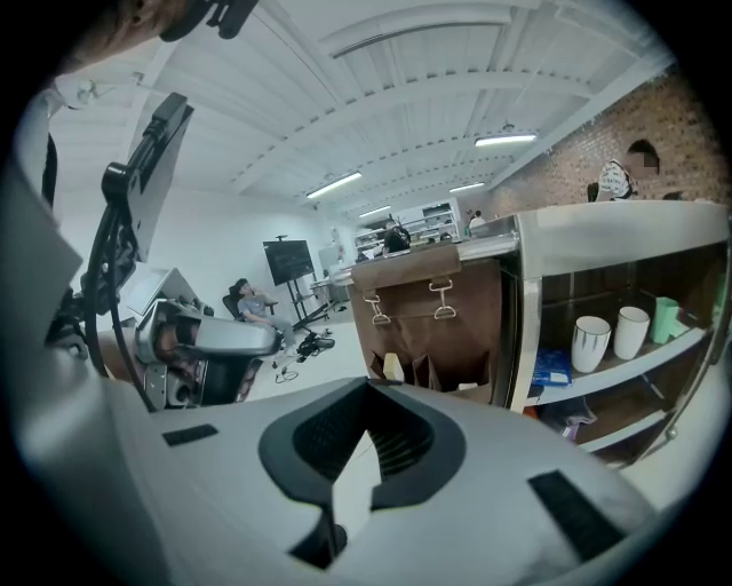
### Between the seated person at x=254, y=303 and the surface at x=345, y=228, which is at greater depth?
surface at x=345, y=228

